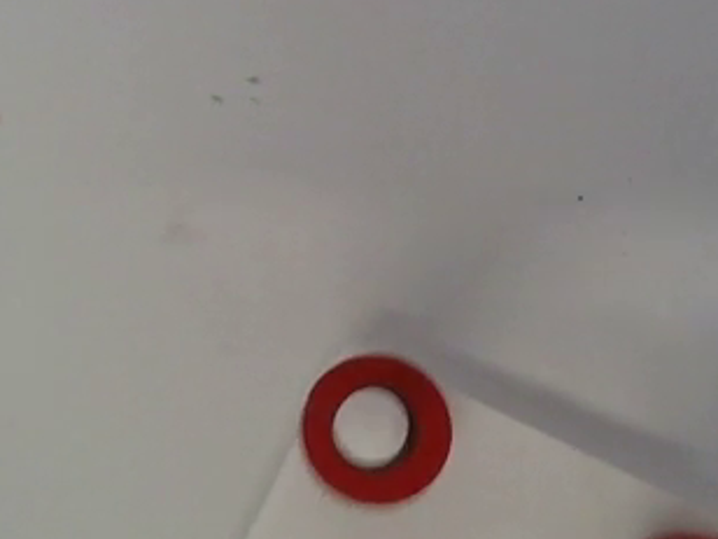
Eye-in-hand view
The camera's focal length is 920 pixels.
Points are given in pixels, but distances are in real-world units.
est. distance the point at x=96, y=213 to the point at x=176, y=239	25 mm.
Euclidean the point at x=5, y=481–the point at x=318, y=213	112 mm.
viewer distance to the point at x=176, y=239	256 mm.
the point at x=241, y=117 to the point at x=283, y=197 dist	27 mm.
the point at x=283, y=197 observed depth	257 mm.
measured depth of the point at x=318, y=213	256 mm.
